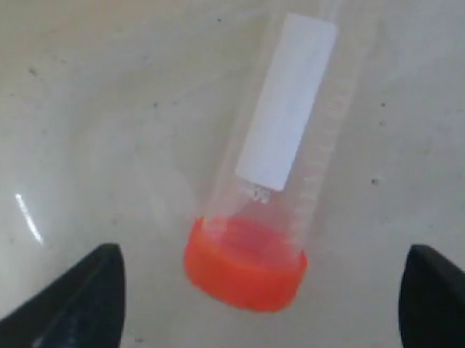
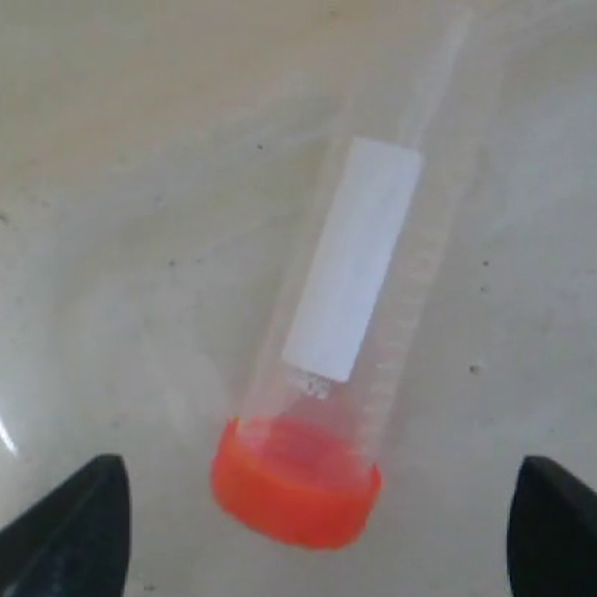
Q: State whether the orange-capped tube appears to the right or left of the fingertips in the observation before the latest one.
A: Right.
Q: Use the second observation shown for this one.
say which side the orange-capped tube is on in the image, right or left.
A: Right.
